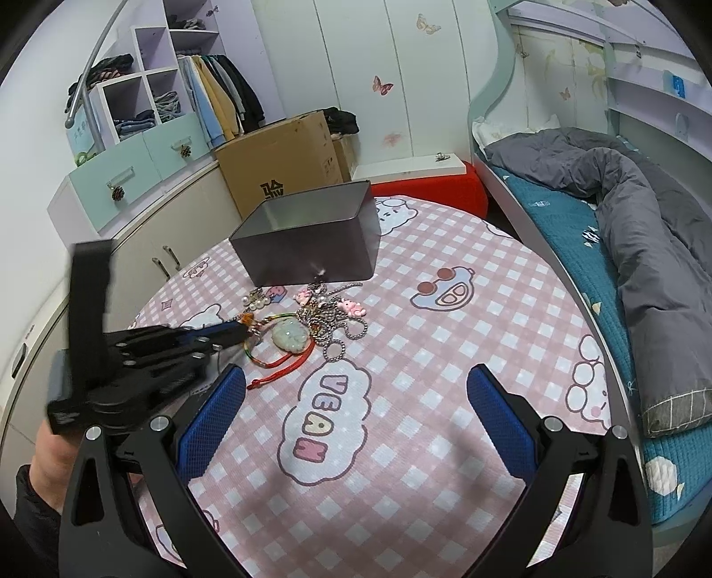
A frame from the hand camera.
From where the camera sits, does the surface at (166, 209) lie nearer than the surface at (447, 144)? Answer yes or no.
yes
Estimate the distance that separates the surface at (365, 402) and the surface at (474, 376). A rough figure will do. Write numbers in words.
nine centimetres
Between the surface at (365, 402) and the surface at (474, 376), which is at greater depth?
the surface at (365, 402)
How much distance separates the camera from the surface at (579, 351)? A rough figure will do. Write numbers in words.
fifteen centimetres
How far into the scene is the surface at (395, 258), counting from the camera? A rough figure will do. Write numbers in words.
twenty-eight centimetres
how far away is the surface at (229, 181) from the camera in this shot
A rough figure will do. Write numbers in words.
one hundred seven centimetres
